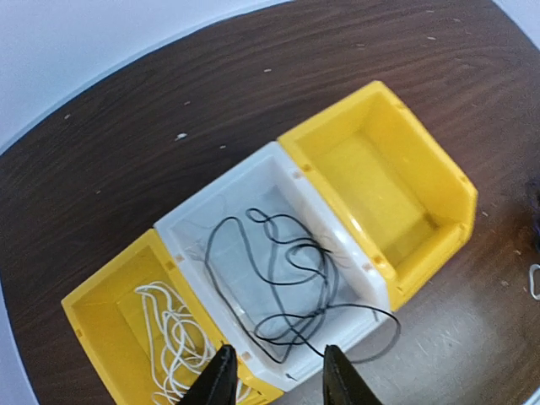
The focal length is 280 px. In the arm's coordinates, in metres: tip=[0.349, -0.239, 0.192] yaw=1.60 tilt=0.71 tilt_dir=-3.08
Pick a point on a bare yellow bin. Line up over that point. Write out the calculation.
Bare yellow bin: pixel (403, 200)
Where the gripper would land: (283, 316)
Error right in the image ~ 0.131 m
Error up in the image ~ 0.118 m
Image right, in the arm's axes = (cos(yaw), sin(yaw)) = (cos(1.60), sin(1.60)) = (-0.029, 1.000)
Image up, in the arm's axes = (-sin(yaw), cos(yaw)) = (-1.000, -0.029)
Move = error right * image right + error up * image up = 0.131 * (-0.029, 1.000) + 0.118 * (-1.000, -0.029) = (-0.122, 0.128) m
Target = tip + move = (0.349, -0.239) + (-0.122, 0.128) = (0.227, -0.111) m
Distance to move = sqrt((-0.122)**2 + 0.128**2) = 0.177 m
Lined up to begin with (within 0.02 m)? 0.177 >= 0.02, so no
